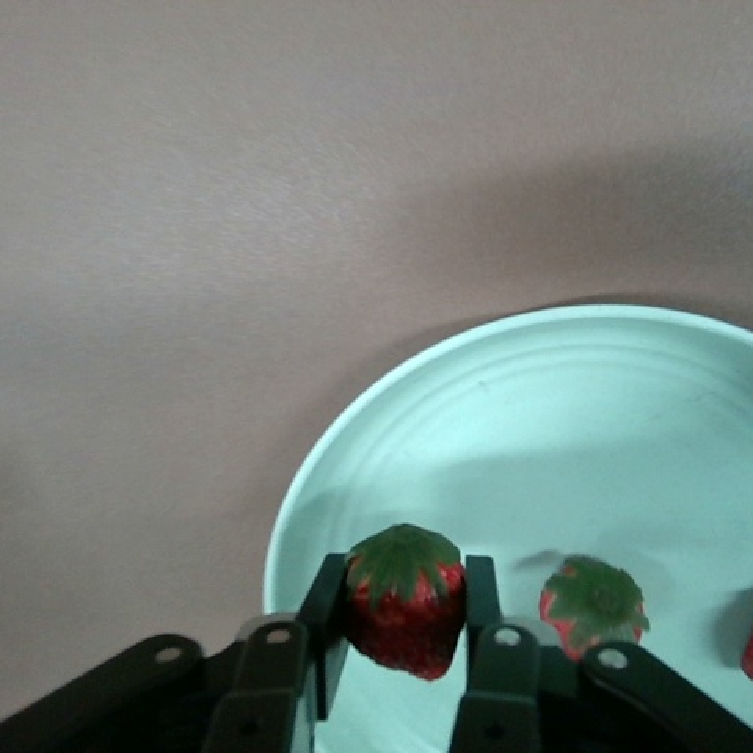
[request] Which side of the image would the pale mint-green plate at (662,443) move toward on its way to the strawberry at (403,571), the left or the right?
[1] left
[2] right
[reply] 1
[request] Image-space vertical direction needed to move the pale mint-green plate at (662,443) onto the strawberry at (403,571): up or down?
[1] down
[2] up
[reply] 1
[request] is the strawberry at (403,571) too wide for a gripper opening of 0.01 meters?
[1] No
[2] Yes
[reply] 2
